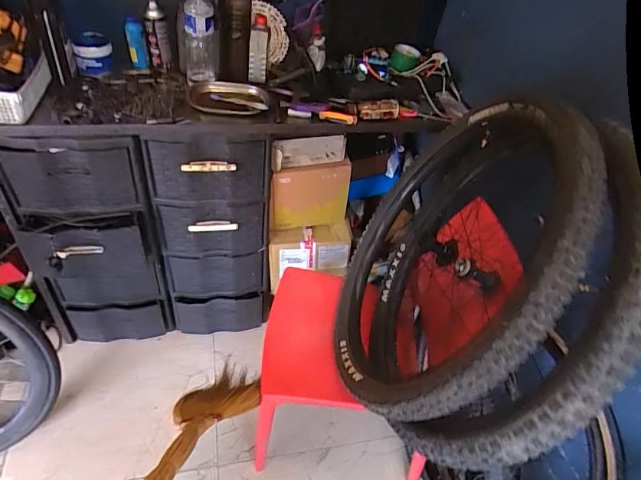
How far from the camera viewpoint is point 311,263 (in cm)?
143.9

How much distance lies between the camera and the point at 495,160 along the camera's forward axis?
39.50 inches

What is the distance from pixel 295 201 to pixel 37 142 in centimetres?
68.8

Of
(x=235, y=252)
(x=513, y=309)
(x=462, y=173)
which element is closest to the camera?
(x=513, y=309)

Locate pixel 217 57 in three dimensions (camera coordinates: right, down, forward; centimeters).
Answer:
(-28.2, -49.7, 116.7)

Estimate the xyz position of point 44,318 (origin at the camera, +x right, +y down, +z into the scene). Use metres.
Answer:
(-0.951, 0.268, 1.474)

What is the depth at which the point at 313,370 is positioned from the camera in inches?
41.31

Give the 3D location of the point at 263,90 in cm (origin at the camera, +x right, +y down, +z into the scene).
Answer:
(-15.6, -40.7, 116.9)

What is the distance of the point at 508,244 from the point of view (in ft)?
2.745

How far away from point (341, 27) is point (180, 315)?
1051 mm

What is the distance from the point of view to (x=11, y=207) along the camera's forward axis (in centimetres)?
107.2

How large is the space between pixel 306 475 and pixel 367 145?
1.040 metres

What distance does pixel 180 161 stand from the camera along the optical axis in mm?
1098

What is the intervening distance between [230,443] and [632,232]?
3.889ft

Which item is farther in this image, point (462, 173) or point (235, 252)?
point (235, 252)

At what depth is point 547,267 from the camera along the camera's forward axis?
1.990 feet

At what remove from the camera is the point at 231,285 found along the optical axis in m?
1.423

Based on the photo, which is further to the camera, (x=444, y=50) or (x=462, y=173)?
(x=444, y=50)

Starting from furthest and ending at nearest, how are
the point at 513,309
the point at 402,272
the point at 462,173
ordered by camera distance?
1. the point at 402,272
2. the point at 462,173
3. the point at 513,309

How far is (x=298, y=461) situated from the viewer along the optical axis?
4.253 ft

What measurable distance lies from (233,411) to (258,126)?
0.666m

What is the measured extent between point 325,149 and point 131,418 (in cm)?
101.6

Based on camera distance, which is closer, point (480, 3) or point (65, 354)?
point (480, 3)
